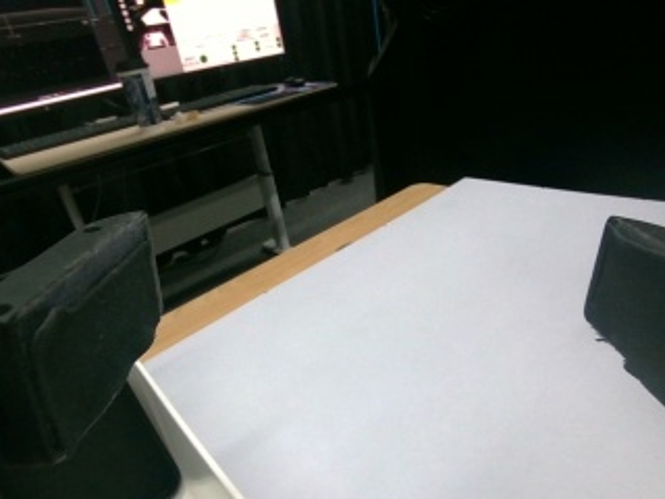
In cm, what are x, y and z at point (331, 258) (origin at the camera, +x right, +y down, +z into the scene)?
(-0.1, 1.2, 55.5)

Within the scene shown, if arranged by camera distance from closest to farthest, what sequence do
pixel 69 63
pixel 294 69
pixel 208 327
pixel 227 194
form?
pixel 208 327 < pixel 69 63 < pixel 227 194 < pixel 294 69

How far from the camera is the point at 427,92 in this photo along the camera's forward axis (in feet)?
5.075

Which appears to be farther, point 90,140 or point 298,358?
point 90,140

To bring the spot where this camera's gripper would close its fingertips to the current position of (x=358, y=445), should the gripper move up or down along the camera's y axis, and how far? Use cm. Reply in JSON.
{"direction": "down", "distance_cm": 13.0}

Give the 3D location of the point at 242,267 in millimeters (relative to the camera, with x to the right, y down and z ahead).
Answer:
(-412, 81, 2073)

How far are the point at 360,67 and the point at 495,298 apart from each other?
8.106ft

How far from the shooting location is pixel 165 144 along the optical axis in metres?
1.106

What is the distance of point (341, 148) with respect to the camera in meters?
2.710

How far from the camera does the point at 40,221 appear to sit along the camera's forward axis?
71.60 inches

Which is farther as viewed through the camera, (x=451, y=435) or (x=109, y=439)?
(x=451, y=435)

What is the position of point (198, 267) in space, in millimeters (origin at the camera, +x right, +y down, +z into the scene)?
(-633, 84, 2146)

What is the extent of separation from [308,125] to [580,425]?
2.394m

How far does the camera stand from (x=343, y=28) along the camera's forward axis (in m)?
2.505

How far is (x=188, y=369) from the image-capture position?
40.7 cm

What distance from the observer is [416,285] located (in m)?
0.470

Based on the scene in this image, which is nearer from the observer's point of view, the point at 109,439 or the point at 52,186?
the point at 109,439

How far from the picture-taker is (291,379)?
0.373 meters

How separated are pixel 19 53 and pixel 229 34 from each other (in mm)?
680

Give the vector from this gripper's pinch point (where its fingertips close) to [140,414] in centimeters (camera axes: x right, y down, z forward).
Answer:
(-12.9, 9.9, 16.4)

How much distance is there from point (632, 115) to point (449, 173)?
648 millimetres

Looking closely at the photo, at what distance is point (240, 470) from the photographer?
0.985 feet

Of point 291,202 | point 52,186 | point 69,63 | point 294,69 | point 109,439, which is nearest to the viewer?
point 109,439

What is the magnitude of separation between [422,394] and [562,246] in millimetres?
269

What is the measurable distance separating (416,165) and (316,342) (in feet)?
4.327

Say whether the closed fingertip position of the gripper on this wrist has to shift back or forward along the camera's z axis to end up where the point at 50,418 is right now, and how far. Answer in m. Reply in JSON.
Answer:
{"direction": "back", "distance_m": 0.048}

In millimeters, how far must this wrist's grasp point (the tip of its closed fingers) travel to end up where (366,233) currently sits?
531
